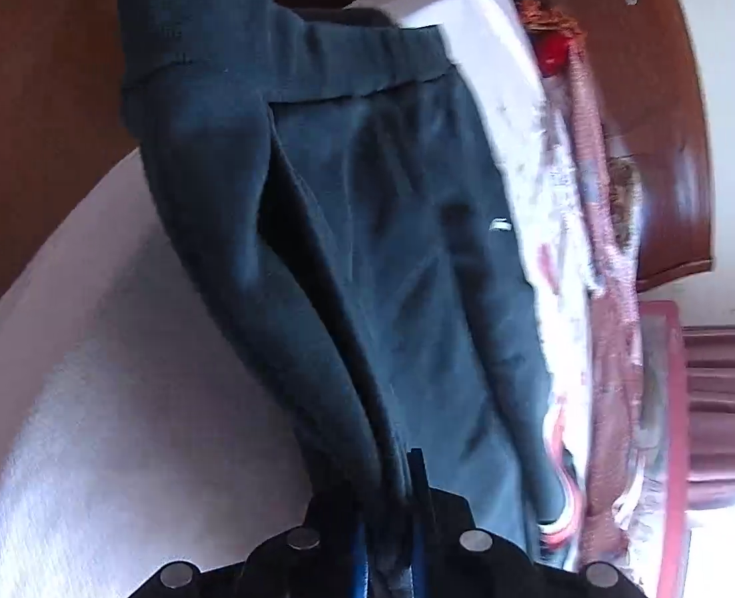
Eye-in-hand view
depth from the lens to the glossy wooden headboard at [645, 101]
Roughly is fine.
Depth: 51in.
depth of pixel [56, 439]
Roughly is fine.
Depth: 3in.
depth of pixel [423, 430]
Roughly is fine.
Depth: 8in.
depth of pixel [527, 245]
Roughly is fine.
Depth: 18in.
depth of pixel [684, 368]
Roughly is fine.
Depth: 60in.
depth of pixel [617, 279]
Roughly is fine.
Depth: 41in.
